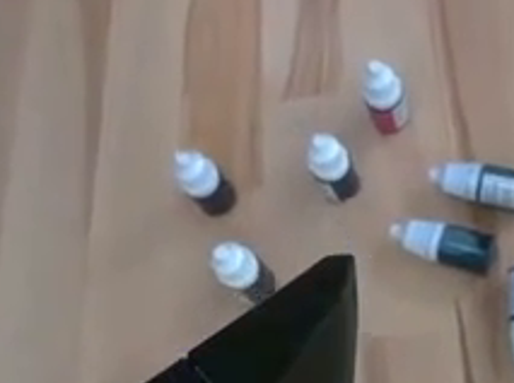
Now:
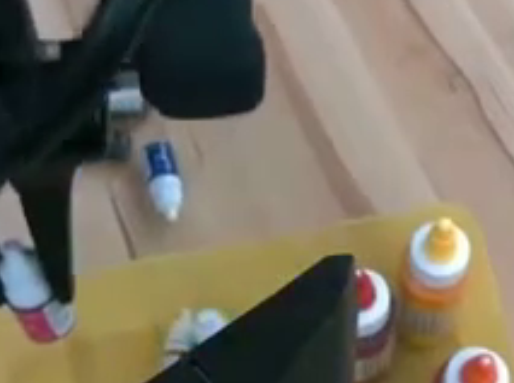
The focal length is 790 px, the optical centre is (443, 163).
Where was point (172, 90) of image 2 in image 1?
moved
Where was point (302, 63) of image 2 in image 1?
out of view
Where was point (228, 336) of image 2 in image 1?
on the gripper
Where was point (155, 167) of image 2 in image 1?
out of view
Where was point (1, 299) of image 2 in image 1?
out of view
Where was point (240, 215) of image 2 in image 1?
out of view
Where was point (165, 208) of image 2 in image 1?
out of view
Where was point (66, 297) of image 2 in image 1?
out of view
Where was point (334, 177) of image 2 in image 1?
out of view
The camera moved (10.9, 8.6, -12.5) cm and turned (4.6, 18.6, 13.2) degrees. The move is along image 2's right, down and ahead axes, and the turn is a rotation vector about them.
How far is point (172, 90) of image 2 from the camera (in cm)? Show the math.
Match in image 1: it moved, so can't triangulate
Depth ≈ 23.4 cm
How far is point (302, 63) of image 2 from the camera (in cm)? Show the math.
Match in image 1: out of view, so can't triangulate
Depth ≈ 51.7 cm
